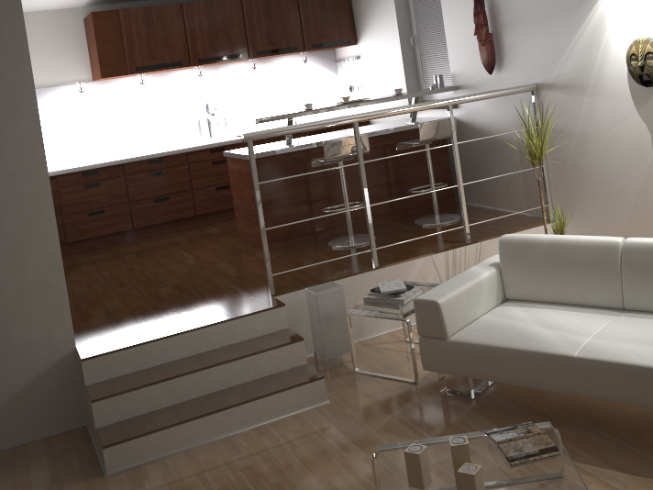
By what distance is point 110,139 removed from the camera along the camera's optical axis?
8.23 m

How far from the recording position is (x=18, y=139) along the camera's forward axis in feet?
14.9

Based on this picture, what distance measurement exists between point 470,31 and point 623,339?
11.3ft

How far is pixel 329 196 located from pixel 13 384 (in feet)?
9.54

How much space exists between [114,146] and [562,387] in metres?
5.71

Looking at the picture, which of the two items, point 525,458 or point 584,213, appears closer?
point 525,458

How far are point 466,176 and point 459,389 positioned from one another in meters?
2.92

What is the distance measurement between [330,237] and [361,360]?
1688 mm

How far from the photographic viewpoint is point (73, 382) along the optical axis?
4.89 metres

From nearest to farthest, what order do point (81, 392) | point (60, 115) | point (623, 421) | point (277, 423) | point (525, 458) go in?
point (525, 458)
point (623, 421)
point (277, 423)
point (81, 392)
point (60, 115)

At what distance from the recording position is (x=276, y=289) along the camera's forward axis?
5.41m

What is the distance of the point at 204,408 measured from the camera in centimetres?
450

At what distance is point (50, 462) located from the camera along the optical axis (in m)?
4.54

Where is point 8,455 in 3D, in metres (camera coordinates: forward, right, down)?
(4.70, -1.72, 1.12)

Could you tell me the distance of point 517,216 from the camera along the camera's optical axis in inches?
254

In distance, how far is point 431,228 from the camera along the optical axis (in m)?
6.50

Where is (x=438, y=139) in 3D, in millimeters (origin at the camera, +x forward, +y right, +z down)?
(6417, 906, -845)

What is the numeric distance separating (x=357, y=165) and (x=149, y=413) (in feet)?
9.80

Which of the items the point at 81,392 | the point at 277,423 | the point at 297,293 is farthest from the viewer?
the point at 297,293

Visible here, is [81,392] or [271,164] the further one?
[271,164]

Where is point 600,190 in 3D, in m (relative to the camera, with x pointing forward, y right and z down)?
(5.57, 1.91, -0.37)

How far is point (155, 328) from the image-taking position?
499 centimetres

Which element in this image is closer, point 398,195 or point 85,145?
point 398,195
